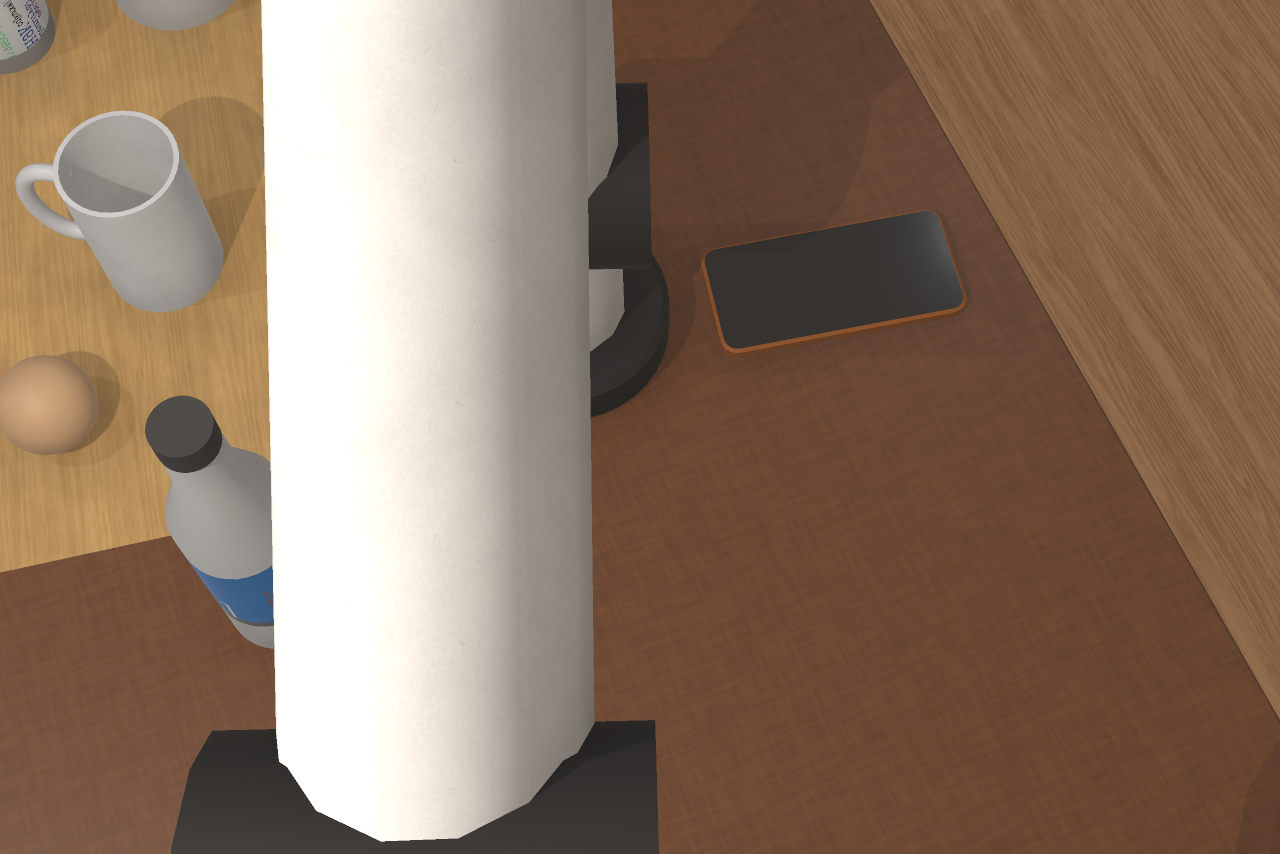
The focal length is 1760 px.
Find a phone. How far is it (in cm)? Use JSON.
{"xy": [832, 282], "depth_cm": 105.4}
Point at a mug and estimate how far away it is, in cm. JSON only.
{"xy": [142, 240], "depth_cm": 98.6}
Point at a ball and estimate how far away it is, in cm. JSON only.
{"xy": [47, 405], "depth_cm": 97.7}
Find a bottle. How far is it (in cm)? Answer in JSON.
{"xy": [218, 511], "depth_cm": 82.1}
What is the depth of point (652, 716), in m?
0.95
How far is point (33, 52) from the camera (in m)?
1.13
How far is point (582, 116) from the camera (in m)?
0.39
